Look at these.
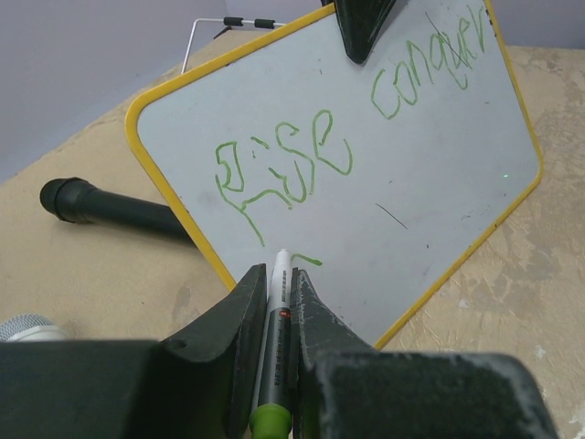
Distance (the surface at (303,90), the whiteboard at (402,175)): 9 centimeters
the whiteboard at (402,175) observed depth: 24 centimeters
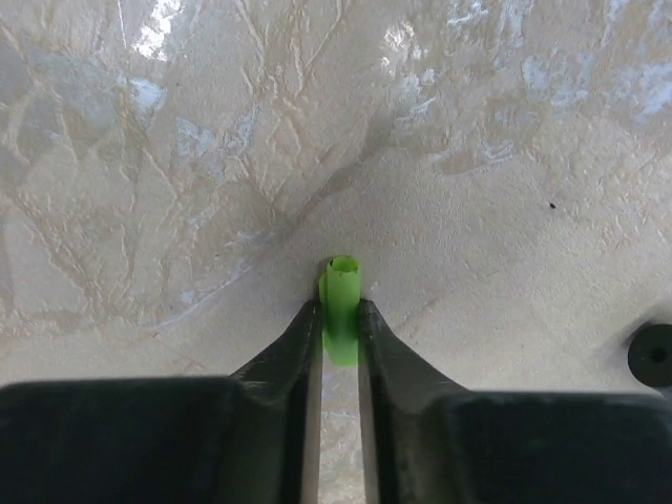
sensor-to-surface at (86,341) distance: 15 centimeters
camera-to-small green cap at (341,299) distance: 14 centimeters
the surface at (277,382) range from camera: 7 centimeters
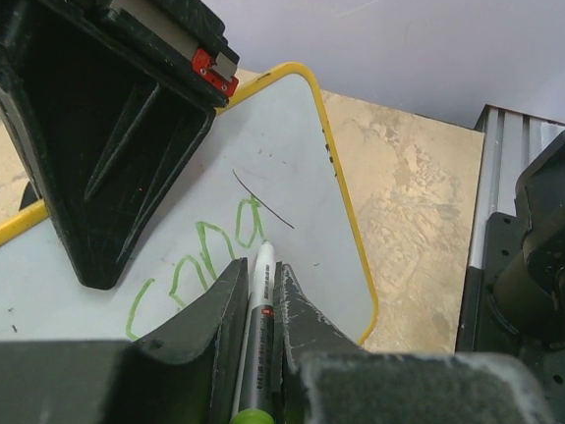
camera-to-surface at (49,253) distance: 13 centimeters
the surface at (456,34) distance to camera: 45 centimeters
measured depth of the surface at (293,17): 52 centimeters
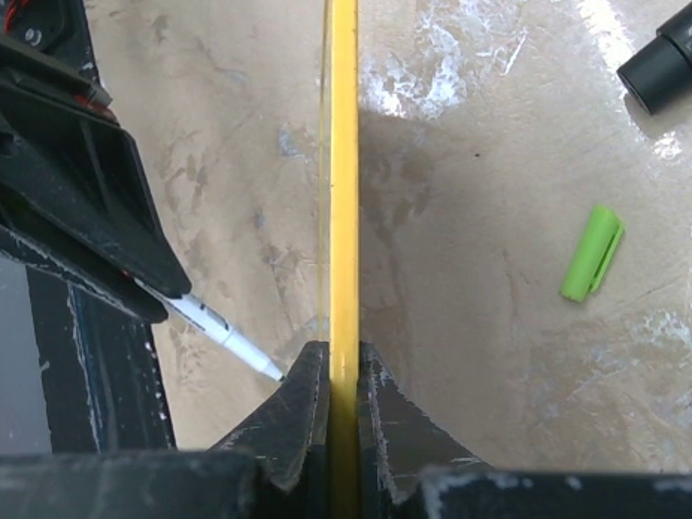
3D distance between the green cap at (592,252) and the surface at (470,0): 15 centimeters
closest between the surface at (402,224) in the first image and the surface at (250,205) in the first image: The surface at (250,205) in the first image
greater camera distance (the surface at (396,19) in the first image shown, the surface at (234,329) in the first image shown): The surface at (396,19) in the first image shown
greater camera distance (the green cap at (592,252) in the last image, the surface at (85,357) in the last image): The surface at (85,357) in the last image
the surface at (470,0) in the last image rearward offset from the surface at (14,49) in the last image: 9 centimeters
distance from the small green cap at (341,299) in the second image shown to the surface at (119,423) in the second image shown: 11 centimeters
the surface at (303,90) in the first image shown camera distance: 20 centimeters
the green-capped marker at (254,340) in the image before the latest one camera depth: 10 centimeters
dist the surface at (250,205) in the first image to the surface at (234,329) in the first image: 11 centimeters
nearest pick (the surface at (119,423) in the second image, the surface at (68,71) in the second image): The surface at (119,423) in the second image
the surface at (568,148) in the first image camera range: 36 centimeters
